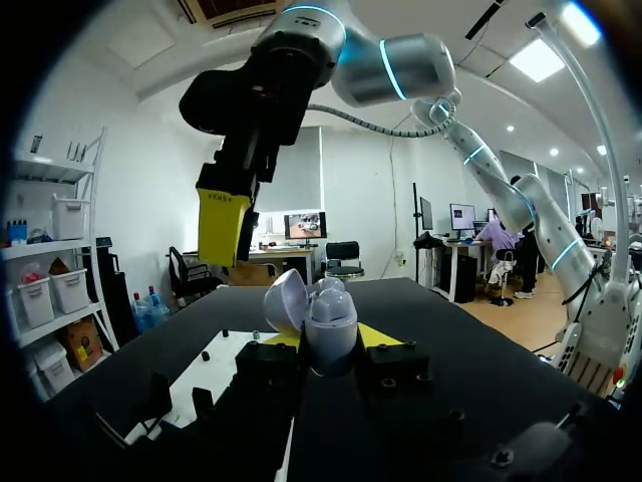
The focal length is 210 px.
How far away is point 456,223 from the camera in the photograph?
232.5 cm

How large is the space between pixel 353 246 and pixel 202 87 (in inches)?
77.01

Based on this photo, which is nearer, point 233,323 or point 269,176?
point 269,176

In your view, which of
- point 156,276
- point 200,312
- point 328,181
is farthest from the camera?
point 328,181

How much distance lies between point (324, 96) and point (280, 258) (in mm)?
1985

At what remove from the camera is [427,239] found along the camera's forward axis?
6.902 ft

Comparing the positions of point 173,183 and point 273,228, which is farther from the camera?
point 273,228

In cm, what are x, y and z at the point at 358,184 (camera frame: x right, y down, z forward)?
(38.5, -84.7, 284.4)

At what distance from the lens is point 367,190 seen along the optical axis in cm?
285.1

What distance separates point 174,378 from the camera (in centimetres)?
18.1

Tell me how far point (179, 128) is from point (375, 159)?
111.84 inches

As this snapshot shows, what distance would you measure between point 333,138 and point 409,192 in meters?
1.359

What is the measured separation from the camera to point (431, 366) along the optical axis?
0.223 meters

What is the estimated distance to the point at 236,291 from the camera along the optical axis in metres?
0.623

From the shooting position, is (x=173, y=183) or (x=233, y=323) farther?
(x=173, y=183)

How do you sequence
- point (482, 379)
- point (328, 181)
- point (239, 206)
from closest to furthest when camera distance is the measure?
1. point (239, 206)
2. point (482, 379)
3. point (328, 181)

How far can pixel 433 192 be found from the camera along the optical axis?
271.0 cm

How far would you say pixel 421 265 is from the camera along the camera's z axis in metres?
2.688

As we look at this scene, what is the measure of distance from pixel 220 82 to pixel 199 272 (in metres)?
2.646

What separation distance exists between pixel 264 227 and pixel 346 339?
2928mm

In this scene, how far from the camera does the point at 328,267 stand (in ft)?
6.676

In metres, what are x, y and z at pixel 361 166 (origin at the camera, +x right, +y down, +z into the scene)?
(0.434, -1.117, 2.830)

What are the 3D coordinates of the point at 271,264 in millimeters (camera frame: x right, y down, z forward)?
(-444, 145, 1530)
